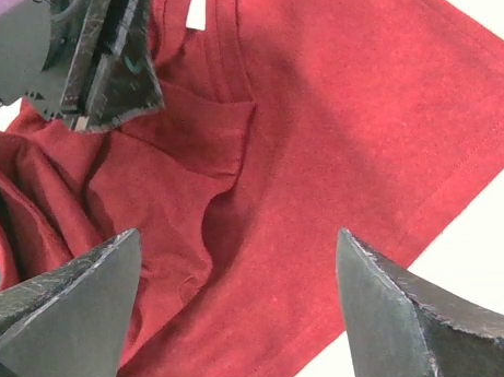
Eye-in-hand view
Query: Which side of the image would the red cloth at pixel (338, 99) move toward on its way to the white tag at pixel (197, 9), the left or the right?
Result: left
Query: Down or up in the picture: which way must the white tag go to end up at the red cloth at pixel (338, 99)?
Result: down
